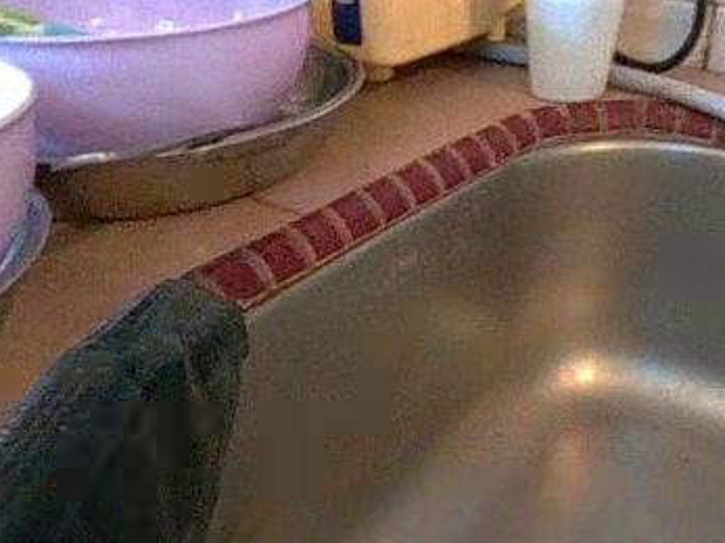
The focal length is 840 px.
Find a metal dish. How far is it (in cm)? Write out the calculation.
Location: (203, 172)
Opposite edges: (66, 216), (361, 83)
Span in the image = sqrt((361 - 66)**2 + (216 - 83)**2) = 324 px
Actual span ~ 11.6 cm
Depth = focal length * actual span / span in the image = 840 * 11.6 / 324 = 30.1 cm
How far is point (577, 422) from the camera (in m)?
0.415
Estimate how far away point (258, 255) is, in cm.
27.3
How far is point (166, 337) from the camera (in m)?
0.079
